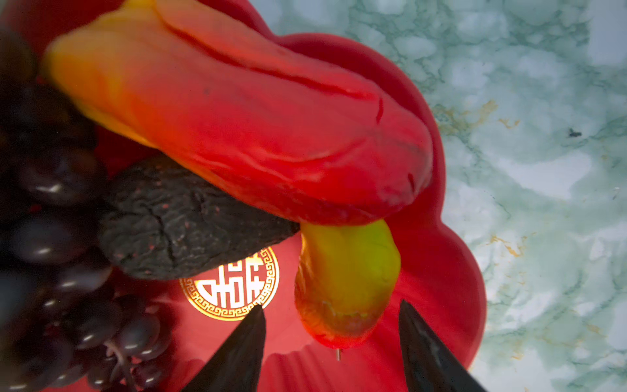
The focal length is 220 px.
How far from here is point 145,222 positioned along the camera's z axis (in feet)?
0.26

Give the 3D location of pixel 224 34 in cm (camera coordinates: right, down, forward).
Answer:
(-2.9, -4.0, 6.0)

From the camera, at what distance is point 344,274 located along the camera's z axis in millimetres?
80

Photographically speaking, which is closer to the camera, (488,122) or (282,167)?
(282,167)

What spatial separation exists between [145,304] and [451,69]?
0.722 ft

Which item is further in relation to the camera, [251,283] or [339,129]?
[251,283]

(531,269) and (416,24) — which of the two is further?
(531,269)

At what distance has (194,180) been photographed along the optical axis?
0.263ft

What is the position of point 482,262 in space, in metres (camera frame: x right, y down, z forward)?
(0.102, 0.046, 0.149)

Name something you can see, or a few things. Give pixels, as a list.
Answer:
- grapes [51,237]

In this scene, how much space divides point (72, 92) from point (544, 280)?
0.843ft

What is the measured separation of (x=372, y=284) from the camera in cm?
8.2

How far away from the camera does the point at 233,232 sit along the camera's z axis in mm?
87

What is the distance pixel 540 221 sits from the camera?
14.8cm

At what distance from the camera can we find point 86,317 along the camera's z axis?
9.5cm

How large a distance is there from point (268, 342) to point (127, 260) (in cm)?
10.0

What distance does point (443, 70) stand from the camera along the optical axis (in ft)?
0.42

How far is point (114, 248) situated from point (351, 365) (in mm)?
133
